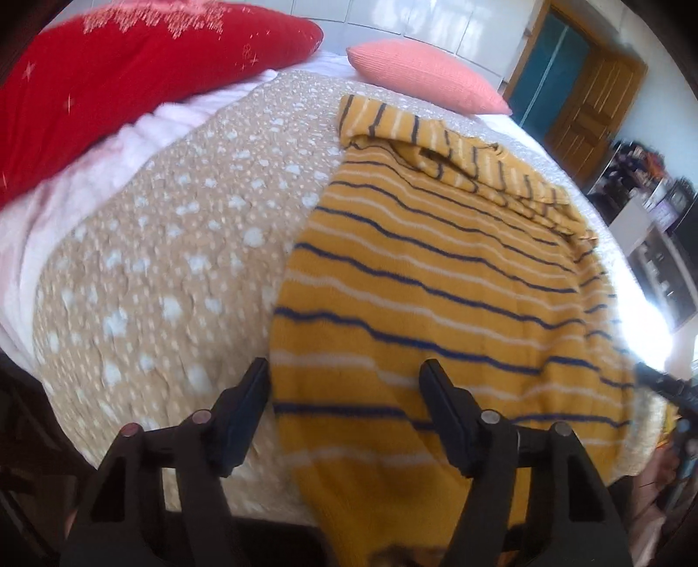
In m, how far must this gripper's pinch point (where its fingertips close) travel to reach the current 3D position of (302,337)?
0.027

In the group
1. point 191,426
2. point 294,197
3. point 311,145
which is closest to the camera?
point 191,426

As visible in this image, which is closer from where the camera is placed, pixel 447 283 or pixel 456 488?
pixel 456 488

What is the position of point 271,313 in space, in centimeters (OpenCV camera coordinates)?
(-3.8, 1.1, 13.1)

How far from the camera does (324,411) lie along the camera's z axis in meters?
0.102

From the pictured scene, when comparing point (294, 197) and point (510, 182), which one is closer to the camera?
point (294, 197)

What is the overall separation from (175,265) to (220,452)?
112 millimetres

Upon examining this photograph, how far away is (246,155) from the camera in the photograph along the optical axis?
22.0 centimetres

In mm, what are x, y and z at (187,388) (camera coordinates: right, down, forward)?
(-75, 46, 104)

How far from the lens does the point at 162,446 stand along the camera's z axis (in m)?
0.059

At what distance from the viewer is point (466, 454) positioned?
6.4cm

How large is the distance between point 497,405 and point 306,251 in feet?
0.459

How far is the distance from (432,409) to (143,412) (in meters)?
0.136

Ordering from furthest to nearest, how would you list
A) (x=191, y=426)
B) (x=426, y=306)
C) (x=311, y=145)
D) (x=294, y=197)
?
(x=311, y=145) > (x=294, y=197) > (x=426, y=306) > (x=191, y=426)

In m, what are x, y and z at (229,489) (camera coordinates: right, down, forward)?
(-0.053, 0.090, 0.088)

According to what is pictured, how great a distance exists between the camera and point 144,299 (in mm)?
116

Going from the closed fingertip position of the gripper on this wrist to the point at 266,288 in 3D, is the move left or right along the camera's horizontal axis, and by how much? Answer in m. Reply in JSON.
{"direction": "left", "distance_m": 0.042}

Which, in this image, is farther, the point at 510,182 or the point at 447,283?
the point at 510,182

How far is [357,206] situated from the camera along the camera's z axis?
0.605 ft

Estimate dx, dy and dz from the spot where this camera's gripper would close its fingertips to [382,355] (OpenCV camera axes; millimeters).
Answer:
(18, -4, -5)

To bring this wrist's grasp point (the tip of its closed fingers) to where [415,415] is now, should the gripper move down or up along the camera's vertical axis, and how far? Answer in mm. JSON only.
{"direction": "down", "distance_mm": 24}

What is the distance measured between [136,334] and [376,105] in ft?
1.078

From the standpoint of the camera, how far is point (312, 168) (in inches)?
8.95

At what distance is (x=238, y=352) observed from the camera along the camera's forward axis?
118 millimetres

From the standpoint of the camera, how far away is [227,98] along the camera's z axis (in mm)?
329

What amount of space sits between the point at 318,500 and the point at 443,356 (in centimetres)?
9.4

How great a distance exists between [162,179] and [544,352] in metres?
0.333
